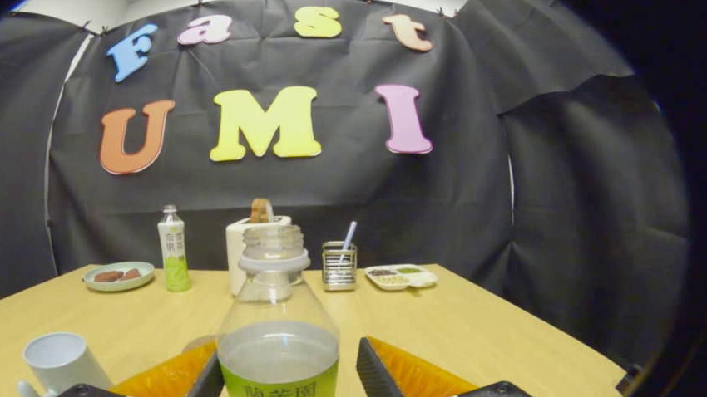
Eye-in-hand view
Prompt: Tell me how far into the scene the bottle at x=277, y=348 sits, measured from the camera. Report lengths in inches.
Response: 3.7 in

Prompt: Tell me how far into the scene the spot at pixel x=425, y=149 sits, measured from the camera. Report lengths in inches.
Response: 33.7 in

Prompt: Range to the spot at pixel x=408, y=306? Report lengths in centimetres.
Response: 45.2 cm

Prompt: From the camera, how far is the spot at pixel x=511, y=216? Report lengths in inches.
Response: 34.9 in

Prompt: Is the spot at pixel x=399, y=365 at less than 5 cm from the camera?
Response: no

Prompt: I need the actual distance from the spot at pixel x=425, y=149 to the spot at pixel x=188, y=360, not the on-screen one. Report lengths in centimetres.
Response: 87.7 cm

